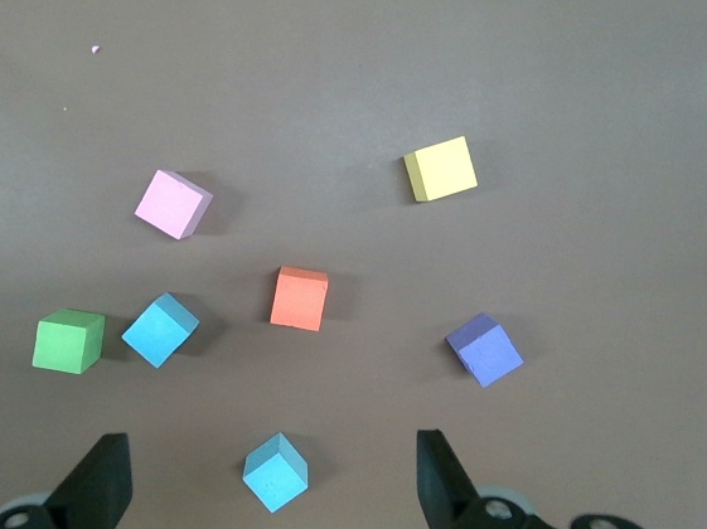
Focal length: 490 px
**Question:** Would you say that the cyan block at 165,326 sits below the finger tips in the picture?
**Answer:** No

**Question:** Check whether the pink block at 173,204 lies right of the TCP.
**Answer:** No

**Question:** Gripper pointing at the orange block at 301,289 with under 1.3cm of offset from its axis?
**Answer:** No

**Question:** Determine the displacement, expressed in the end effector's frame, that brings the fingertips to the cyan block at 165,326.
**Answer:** 15.4cm to the left; 6.8cm down; 41.6cm forward

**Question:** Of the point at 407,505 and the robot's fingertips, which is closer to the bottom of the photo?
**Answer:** The point at 407,505

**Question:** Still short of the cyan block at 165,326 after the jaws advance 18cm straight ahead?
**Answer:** Yes

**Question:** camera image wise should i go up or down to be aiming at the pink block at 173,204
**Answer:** Up

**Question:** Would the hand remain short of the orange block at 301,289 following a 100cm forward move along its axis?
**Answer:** No

